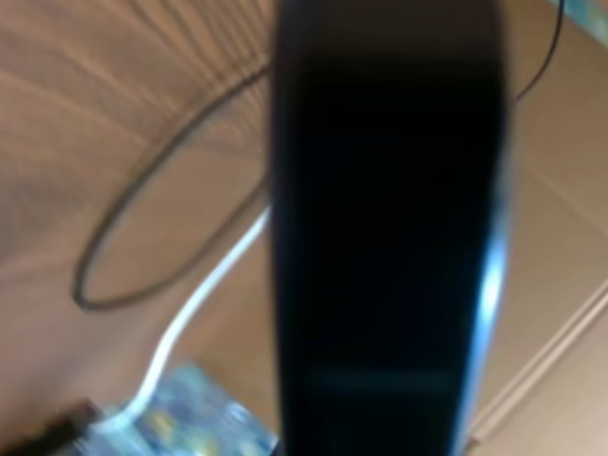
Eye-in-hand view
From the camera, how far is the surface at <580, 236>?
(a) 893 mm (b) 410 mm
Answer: (a) 893 mm
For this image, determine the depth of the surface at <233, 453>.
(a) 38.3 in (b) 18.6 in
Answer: (a) 38.3 in
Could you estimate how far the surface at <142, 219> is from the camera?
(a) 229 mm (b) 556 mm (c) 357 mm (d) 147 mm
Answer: (c) 357 mm
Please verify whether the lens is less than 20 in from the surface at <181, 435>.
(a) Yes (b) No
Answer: (b) No
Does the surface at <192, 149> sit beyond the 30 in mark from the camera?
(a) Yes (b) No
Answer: (b) No
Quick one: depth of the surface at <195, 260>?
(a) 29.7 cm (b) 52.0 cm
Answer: (b) 52.0 cm
